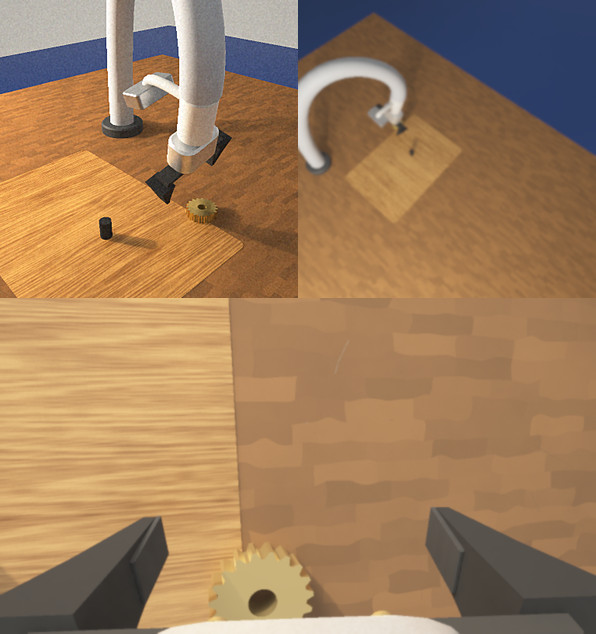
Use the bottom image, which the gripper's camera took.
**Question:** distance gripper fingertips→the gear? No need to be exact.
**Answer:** 4 cm

